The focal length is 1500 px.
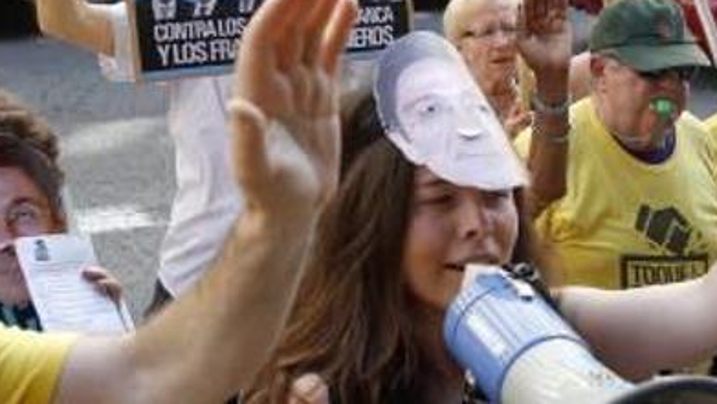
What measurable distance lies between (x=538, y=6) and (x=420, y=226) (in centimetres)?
113

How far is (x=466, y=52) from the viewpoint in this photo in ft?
12.8

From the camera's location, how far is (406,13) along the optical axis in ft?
9.93

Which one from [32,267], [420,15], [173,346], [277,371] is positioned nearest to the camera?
[173,346]

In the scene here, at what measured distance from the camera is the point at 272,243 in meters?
1.58

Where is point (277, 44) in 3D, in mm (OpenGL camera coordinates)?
(-83, 162, -1554)

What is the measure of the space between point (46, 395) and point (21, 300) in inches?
35.8

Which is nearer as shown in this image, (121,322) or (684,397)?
(684,397)

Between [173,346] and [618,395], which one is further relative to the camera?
[173,346]

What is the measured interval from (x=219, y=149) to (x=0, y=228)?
79cm

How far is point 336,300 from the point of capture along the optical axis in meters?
2.10

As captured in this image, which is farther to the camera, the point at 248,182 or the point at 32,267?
the point at 32,267

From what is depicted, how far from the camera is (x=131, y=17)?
9.03 feet

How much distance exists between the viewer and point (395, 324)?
80.5 inches

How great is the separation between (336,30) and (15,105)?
1.36 metres

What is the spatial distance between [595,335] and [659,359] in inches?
4.3

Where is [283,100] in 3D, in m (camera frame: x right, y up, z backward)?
(-0.08, 0.11, -1.56)

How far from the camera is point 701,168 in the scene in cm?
345

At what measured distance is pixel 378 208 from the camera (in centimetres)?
207

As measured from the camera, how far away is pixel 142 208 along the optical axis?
271 inches

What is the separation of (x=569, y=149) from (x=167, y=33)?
3.30 ft

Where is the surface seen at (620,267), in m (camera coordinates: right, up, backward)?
(0.58, -0.14, -3.26)

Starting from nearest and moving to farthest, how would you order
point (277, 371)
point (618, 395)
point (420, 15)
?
1. point (618, 395)
2. point (277, 371)
3. point (420, 15)
